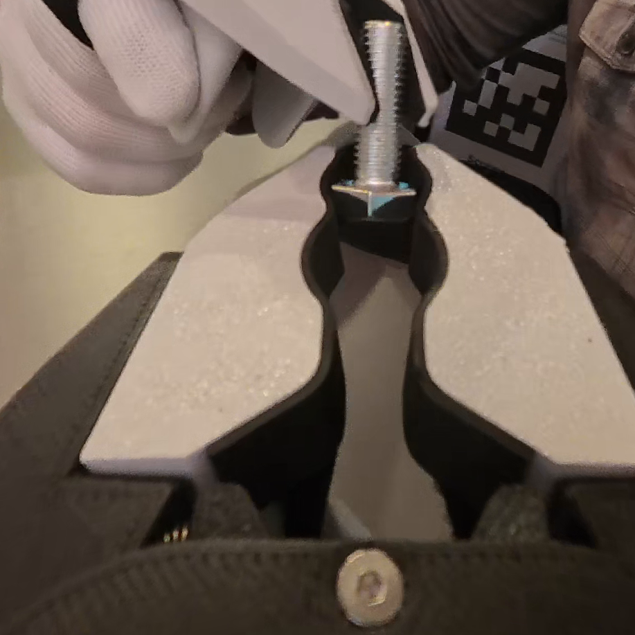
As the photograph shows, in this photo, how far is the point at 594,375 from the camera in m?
0.072

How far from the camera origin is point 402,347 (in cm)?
30.7

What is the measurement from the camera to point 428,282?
103 millimetres

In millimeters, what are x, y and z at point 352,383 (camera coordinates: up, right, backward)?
(-28, 20, -288)

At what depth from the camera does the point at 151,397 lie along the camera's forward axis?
0.249 feet

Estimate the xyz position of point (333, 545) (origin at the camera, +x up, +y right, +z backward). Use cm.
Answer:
(-2.0, 0.2, -5.8)

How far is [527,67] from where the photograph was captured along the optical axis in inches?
25.73

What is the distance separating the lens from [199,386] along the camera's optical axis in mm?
77

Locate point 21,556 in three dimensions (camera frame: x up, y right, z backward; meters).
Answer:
(-0.022, -0.028, -0.064)

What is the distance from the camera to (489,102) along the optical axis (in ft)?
2.331

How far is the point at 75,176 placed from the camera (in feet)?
0.623

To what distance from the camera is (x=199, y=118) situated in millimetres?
137
